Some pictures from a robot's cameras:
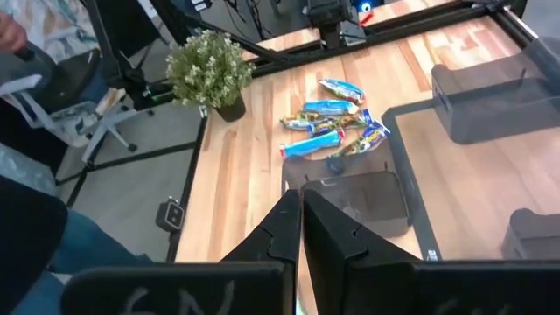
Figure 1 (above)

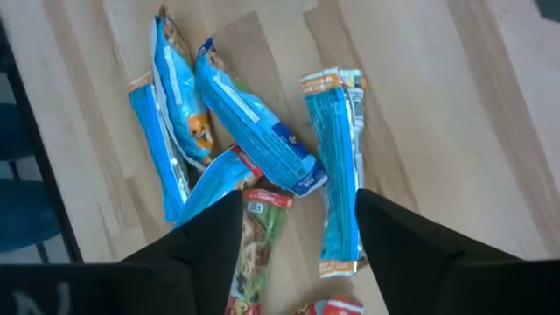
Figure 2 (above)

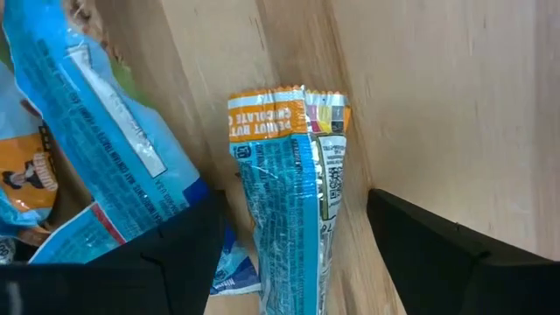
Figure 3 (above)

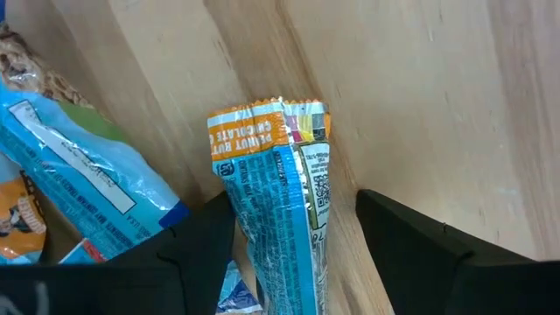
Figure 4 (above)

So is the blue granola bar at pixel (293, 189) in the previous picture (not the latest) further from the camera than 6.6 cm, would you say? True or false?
True

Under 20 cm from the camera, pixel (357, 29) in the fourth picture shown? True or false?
True

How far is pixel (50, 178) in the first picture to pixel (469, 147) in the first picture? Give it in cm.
It comes to 272.3 cm.

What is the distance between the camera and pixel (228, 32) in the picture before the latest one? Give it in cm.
Approximately 9.6 cm.

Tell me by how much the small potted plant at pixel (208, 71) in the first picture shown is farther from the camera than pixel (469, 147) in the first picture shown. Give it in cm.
Around 8.6 cm deeper.

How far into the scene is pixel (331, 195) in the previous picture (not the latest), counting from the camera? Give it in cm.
The camera is 9.1 cm from pixel (331, 195) in the previous picture (not the latest).

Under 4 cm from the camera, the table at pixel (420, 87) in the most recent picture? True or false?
False

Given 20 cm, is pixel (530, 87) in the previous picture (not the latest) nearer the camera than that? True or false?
True

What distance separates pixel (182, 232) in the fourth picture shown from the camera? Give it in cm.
7.0 cm, roughly.

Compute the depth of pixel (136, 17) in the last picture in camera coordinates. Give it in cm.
Somewhere near 9.5 cm.

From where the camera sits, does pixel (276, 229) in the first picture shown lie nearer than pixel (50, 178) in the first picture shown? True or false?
True

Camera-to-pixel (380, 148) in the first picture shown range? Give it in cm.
It's roughly 53.3 cm from the lens.

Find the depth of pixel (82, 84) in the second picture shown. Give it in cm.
27.7 cm, roughly.

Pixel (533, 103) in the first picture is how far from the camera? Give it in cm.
Close to 41.3 cm.

